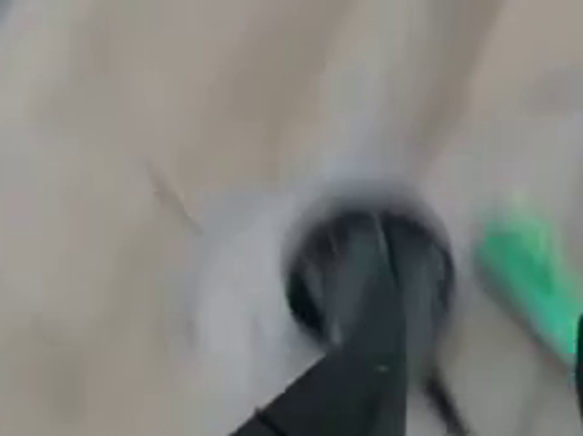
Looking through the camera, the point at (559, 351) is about 16.4 cm away.
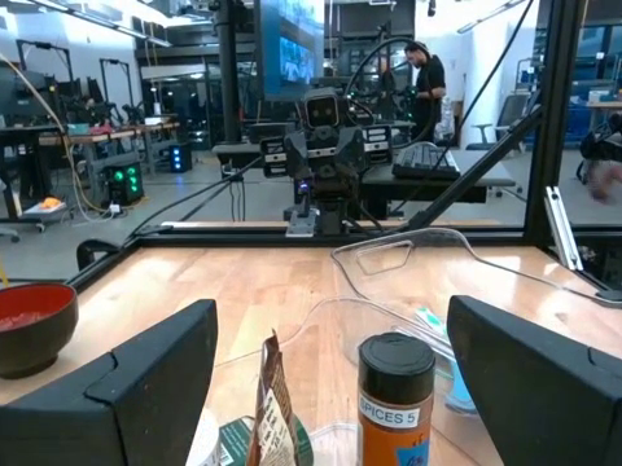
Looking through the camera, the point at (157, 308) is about 54.1 cm away.
